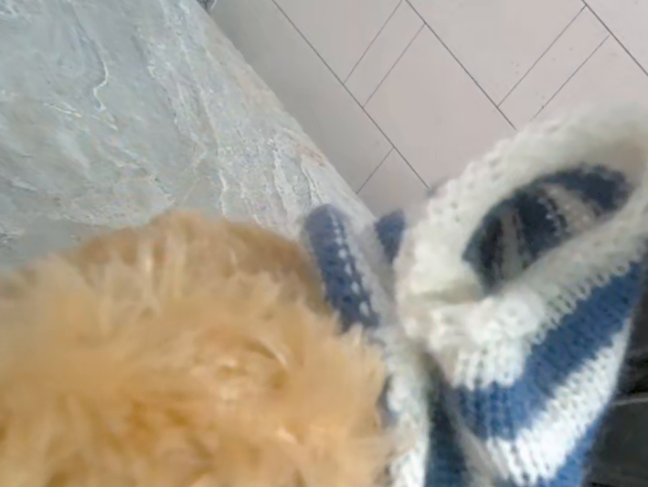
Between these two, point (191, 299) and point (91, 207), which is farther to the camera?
point (91, 207)

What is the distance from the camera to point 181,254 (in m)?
0.09

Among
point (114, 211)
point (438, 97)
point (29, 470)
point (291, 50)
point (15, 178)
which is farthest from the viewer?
point (291, 50)

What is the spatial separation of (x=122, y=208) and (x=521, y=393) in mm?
451

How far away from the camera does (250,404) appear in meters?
0.08

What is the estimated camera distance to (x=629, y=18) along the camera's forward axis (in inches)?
23.28

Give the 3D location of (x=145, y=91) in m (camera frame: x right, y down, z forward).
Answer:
(-0.155, -0.126, 0.607)

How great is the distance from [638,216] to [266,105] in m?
0.66

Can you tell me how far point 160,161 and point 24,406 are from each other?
493mm

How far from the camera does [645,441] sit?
0.10m

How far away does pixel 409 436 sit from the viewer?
0.273ft

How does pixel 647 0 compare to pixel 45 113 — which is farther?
pixel 647 0

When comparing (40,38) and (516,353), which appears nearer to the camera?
(516,353)

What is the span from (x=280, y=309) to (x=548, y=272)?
39 mm

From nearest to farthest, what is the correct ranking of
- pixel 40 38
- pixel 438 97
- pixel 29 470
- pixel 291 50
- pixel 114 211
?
1. pixel 29 470
2. pixel 114 211
3. pixel 40 38
4. pixel 438 97
5. pixel 291 50

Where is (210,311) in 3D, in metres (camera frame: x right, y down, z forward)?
(-0.014, 0.009, 0.086)

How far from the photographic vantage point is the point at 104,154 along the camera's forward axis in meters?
0.52

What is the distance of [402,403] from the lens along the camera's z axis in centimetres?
8.4

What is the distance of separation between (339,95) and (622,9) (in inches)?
13.50

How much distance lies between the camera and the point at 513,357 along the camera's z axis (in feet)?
0.26

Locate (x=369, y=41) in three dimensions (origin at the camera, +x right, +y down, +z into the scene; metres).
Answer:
(0.059, -0.221, 0.748)

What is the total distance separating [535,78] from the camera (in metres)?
0.65

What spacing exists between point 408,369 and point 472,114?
0.65m
